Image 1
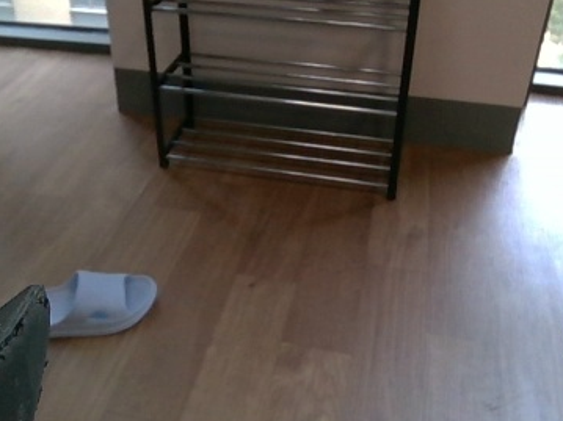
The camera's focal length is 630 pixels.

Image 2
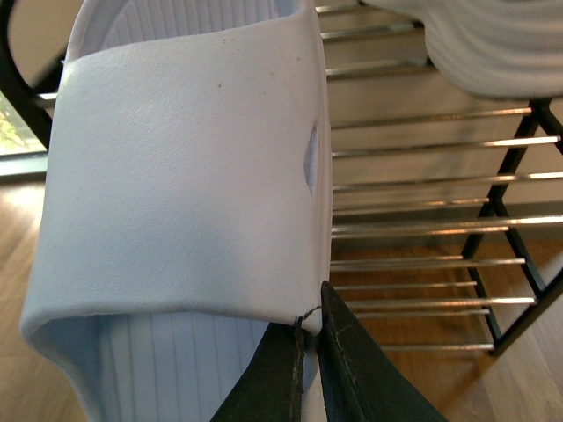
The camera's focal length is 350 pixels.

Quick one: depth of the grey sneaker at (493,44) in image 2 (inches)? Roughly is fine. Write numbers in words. Six inches.
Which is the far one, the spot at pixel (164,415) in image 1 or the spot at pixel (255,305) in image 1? The spot at pixel (255,305) in image 1.
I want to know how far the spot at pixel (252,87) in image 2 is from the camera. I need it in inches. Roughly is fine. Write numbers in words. Four inches.
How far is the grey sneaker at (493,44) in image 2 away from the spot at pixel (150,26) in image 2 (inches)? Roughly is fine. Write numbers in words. Six inches.
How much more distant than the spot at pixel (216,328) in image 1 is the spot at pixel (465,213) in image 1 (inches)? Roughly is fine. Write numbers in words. Nine inches.
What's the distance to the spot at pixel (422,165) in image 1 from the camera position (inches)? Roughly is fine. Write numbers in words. Forty-nine inches.
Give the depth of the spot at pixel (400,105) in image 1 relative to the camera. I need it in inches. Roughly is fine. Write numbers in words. Forty-four inches.
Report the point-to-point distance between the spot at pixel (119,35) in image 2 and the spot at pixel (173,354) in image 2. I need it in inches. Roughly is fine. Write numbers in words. Five inches.
